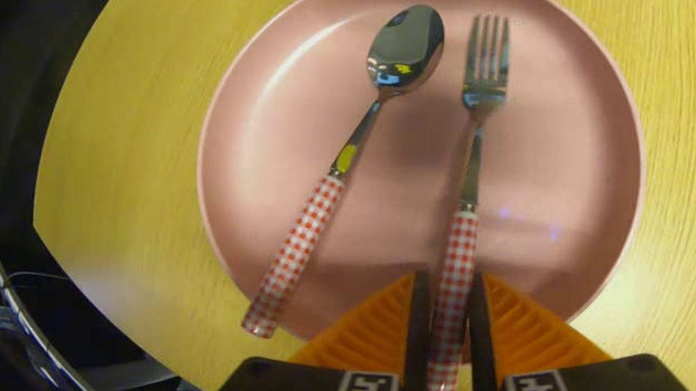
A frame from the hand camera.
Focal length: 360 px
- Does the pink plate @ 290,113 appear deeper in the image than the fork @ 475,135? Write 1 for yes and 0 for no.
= 1
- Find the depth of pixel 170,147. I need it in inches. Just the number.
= 8.8
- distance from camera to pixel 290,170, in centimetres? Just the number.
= 18.1
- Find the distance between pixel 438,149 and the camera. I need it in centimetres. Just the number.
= 15.9
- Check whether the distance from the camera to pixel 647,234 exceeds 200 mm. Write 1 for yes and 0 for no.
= 0
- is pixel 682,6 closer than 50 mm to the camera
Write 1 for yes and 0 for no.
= 0
